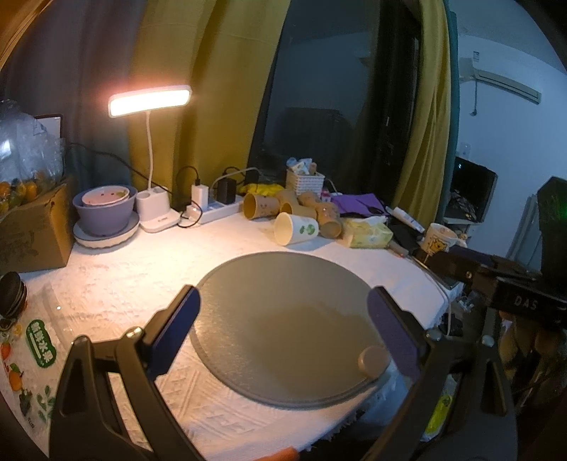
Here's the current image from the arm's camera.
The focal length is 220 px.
> how far between the round grey mat seen at (284, 319) and the white paper cup seen at (296, 228)
Use centimeters.
22.1cm
> which of the white paper cup seen at (296, 228) and the round grey mat seen at (284, 319) does the camera see from farther away
the white paper cup
> Depth-wise, how much farther is pixel (339, 132) than pixel (245, 290)? Use centimeters.
65.9cm
> Tell me the distance from the viewpoint to pixel (154, 164). Use centimeters.
45.6cm
